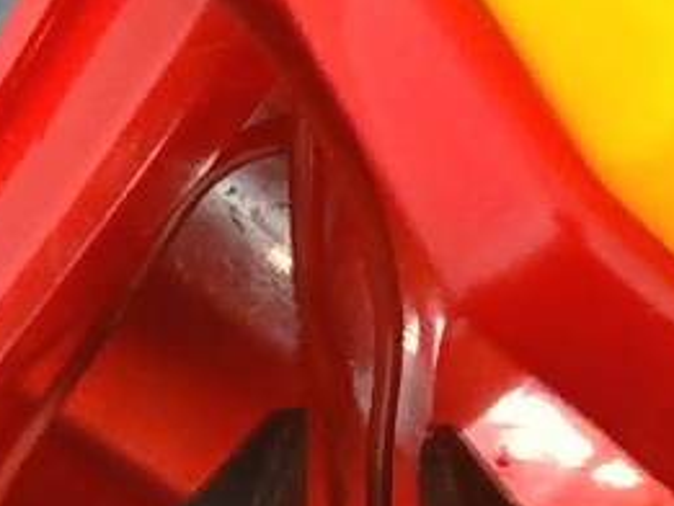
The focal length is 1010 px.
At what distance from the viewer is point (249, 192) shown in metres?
0.142

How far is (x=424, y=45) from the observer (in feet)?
0.230

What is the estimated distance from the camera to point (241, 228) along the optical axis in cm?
14.6

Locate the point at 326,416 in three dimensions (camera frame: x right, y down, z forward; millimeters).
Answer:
(-2, 26, 157)

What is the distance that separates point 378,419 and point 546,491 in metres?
0.029

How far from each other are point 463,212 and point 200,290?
0.292 feet

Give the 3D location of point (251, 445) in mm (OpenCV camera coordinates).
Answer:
(-11, 25, 132)

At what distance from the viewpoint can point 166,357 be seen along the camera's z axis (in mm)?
157

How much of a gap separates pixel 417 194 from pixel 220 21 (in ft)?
0.104

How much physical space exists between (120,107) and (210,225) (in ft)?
0.161

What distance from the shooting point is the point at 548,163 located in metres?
0.064

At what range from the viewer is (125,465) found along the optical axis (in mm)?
166

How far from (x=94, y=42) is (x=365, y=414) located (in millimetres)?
76

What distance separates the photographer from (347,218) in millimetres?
142

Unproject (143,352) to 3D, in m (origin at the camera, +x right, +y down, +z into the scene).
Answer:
(-0.030, 0.016, 0.157)

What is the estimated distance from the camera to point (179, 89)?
0.096m

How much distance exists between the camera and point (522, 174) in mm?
65

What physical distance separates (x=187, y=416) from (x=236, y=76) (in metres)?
0.078
